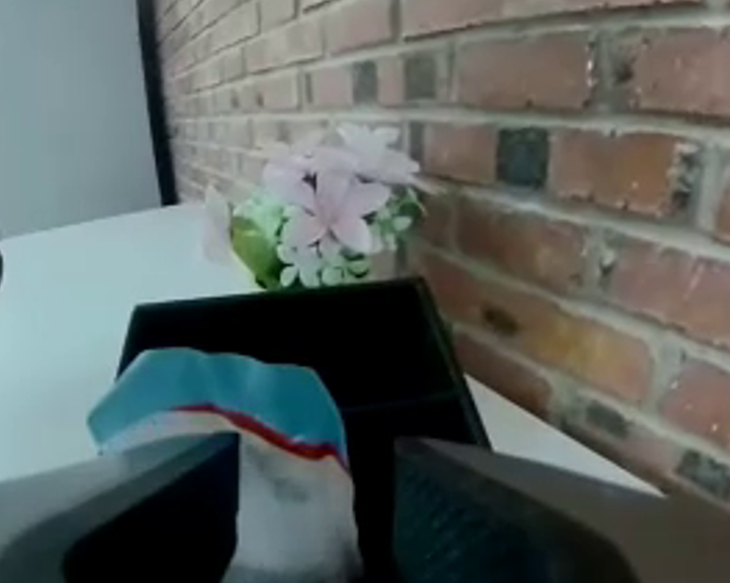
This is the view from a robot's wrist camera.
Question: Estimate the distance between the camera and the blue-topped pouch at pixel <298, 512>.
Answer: Approximately 10.2 cm

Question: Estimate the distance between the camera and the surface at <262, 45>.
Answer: Approximately 50.6 cm

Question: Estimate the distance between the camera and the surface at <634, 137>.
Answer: Approximately 20.3 cm

